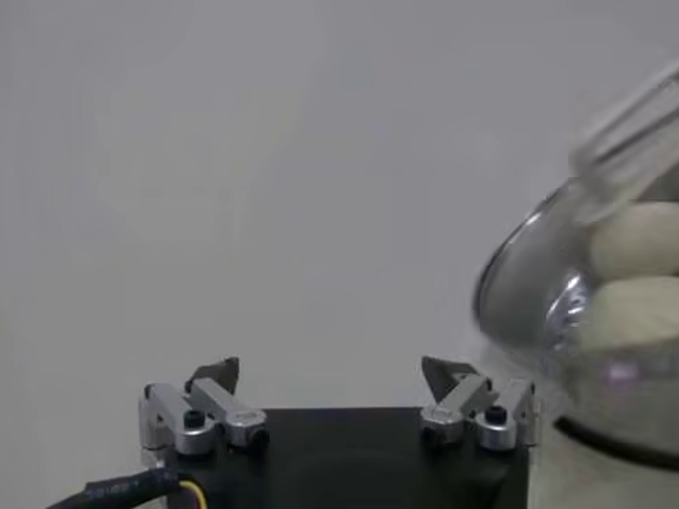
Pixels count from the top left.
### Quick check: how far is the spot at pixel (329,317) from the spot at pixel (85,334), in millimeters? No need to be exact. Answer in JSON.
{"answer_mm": 332}

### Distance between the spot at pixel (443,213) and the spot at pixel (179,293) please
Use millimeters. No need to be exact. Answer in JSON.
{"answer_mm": 362}

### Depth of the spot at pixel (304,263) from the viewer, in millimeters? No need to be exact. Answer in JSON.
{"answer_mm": 595}

